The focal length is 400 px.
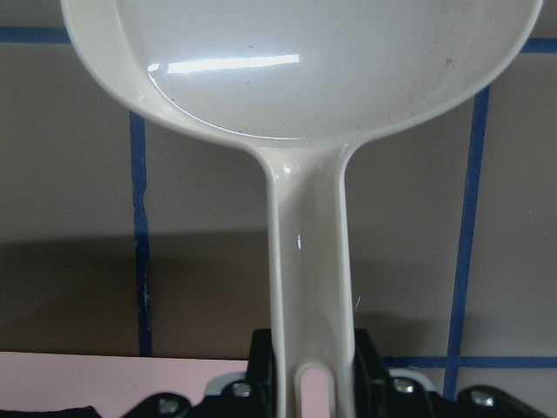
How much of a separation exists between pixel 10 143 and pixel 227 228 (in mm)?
163

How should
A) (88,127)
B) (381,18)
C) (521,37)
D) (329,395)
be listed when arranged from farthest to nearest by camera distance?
(88,127) > (381,18) > (521,37) > (329,395)

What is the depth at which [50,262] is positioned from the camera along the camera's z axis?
300mm

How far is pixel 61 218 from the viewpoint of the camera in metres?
0.294

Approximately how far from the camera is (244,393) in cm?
11.1

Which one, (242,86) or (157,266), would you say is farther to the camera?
(157,266)

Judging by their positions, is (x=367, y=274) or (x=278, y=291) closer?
(x=278, y=291)

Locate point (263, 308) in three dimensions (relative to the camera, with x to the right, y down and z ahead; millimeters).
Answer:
(-13, 76, 309)

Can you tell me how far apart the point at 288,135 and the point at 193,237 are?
0.125 m

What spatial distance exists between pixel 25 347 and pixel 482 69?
359mm

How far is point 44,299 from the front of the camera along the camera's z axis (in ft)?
1.002

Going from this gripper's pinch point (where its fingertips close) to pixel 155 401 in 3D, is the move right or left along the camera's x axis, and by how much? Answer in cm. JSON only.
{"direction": "left", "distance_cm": 4.5}

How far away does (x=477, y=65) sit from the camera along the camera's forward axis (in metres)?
0.184

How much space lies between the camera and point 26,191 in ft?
0.952

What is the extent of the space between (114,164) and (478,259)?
0.276m

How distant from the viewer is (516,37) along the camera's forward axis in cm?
16.6

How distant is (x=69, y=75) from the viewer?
0.276m

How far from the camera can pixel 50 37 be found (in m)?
0.271

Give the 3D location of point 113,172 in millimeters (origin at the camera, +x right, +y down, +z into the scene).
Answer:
(-119, -26, 289)

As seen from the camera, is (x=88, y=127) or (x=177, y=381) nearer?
(x=88, y=127)

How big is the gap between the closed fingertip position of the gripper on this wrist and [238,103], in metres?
0.133

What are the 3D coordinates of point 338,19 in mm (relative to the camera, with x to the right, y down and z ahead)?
(31, -100, 214)

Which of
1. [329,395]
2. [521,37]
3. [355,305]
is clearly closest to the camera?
[329,395]

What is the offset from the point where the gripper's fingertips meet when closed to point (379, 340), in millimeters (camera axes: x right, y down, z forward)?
(66, 45, 156)

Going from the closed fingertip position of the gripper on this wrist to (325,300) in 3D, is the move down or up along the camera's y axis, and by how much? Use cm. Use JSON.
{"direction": "up", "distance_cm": 2.5}

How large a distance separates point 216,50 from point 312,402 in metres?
0.179

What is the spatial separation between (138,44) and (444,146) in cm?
21.0
